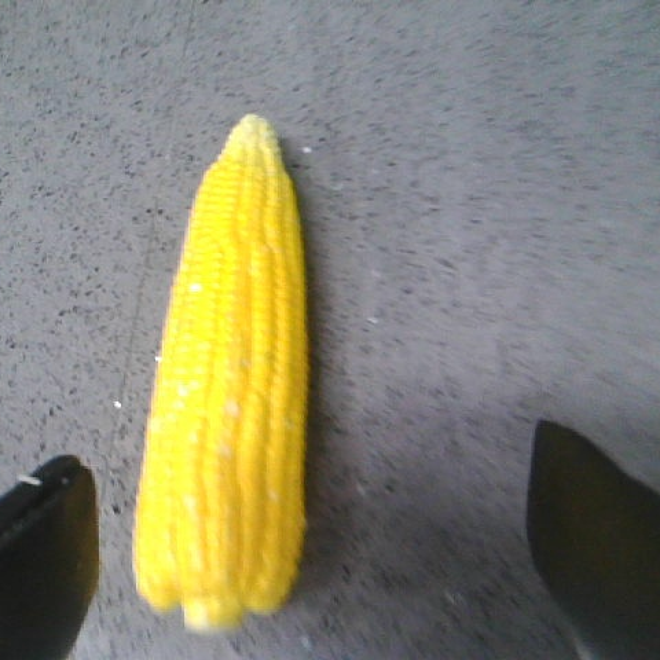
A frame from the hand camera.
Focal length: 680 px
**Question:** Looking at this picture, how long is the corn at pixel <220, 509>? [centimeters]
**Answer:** The true length of the corn at pixel <220, 509>, not its pixel size, is 19 cm.

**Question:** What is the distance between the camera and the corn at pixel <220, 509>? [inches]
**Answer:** Looking through the camera, the corn at pixel <220, 509> is about 8 in away.

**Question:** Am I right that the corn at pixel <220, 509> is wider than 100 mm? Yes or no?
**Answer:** No

